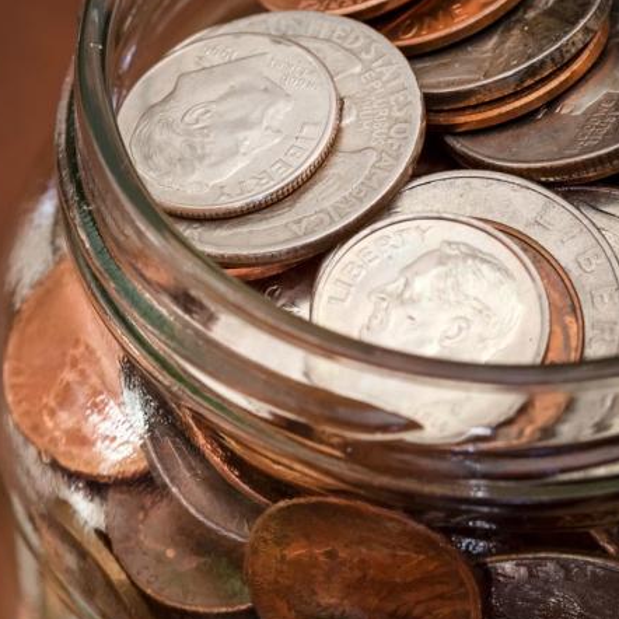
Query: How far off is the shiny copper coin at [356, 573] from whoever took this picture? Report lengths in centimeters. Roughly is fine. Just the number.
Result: 21
